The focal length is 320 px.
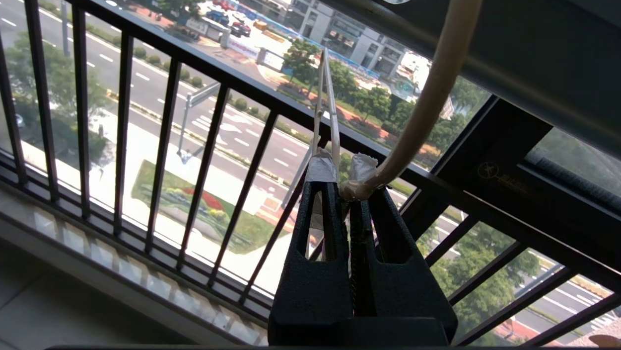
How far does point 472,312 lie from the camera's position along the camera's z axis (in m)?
0.959

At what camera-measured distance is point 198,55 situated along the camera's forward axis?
0.764 m

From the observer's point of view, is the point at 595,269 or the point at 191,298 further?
the point at 191,298

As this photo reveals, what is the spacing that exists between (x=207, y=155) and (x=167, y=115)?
155mm

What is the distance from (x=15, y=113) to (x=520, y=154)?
1.506 meters

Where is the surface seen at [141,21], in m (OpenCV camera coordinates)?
(-0.398, -0.362, 0.768)

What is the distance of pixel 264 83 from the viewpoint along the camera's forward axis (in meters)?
0.761

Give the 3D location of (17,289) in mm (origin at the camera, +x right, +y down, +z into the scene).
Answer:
(-1083, 423, 1211)

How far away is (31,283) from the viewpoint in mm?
1236

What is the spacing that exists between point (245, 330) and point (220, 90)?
0.964 m

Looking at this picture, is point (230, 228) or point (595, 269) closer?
point (595, 269)

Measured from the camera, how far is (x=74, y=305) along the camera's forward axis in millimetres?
1233

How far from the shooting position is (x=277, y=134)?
83.4 cm

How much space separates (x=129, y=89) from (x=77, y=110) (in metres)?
0.258

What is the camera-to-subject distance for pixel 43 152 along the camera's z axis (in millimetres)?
1197

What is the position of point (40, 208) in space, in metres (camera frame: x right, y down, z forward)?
(-1.077, 0.132, 1.306)

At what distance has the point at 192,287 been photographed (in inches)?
51.25

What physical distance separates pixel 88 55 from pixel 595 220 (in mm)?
1297

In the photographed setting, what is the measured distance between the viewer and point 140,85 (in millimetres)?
886

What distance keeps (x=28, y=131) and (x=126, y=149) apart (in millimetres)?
418

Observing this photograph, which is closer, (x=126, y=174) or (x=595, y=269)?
(x=595, y=269)
